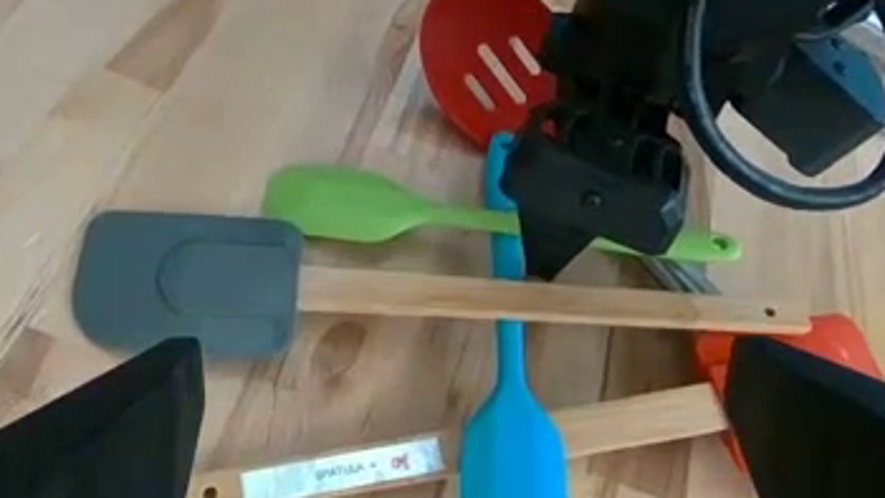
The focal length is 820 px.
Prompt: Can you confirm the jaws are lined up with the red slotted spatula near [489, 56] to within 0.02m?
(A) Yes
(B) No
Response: (B) No

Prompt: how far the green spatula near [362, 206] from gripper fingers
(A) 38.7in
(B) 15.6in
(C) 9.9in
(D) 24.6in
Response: (C) 9.9in

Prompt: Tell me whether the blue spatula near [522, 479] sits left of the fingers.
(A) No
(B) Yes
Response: (A) No

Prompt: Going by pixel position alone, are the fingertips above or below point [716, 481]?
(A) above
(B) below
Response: (A) above

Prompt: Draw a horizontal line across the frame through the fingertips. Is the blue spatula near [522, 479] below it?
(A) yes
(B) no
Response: (A) yes

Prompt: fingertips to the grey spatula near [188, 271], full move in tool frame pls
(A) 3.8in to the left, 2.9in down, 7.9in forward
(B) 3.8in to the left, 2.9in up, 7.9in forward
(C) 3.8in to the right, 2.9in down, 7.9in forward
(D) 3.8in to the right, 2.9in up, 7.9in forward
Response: (A) 3.8in to the left, 2.9in down, 7.9in forward

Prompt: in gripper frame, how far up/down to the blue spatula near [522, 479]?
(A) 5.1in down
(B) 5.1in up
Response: (A) 5.1in down

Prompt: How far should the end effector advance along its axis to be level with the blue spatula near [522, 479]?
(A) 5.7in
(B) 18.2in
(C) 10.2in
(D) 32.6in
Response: (A) 5.7in

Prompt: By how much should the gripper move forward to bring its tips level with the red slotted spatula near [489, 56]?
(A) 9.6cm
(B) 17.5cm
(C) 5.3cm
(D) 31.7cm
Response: (D) 31.7cm

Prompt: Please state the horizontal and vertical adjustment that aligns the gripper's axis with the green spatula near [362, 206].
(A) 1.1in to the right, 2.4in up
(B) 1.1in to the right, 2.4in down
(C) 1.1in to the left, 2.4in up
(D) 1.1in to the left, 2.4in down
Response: (D) 1.1in to the left, 2.4in down

